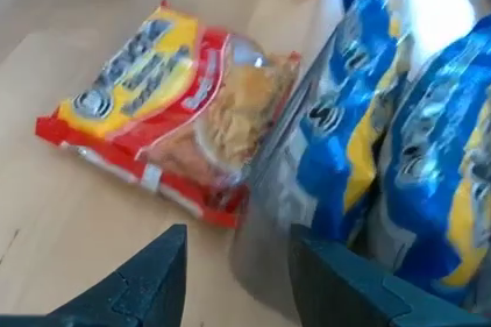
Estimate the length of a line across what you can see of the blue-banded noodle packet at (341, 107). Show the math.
Physical size ≈ 3.0 cm
Edges: (306, 97), (389, 121)
Size in the image = sqrt((389 - 306)^2 + (121 - 97)^2) = 86 px
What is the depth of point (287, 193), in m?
0.118
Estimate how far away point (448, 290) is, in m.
0.120
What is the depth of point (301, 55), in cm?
29.1
